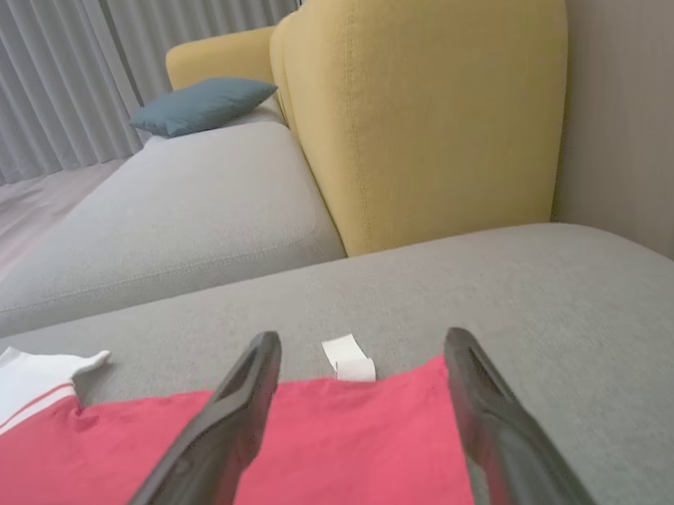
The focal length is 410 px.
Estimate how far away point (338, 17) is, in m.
0.456
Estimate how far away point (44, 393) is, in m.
0.298
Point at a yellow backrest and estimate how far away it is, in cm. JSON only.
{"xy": [420, 59], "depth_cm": 45.6}
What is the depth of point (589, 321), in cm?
30.5
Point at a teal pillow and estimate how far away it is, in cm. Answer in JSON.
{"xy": [199, 107], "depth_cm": 150.0}
